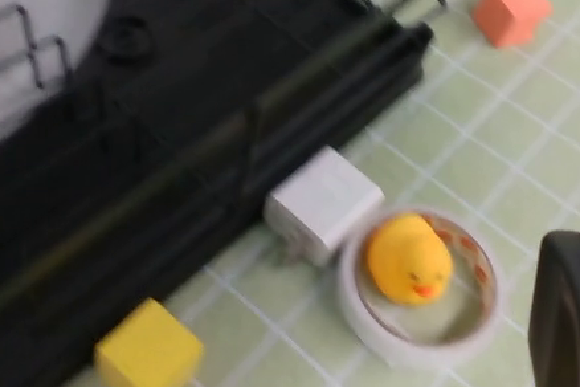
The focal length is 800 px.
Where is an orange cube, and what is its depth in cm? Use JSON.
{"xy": [511, 9], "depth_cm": 59.6}
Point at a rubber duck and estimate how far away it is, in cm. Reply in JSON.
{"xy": [412, 259], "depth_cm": 44.6}
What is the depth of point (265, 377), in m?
0.417
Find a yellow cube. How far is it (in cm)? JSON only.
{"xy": [150, 353], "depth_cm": 38.6}
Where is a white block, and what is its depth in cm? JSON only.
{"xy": [321, 200], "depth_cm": 46.1}
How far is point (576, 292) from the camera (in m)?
0.092
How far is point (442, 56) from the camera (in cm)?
59.6
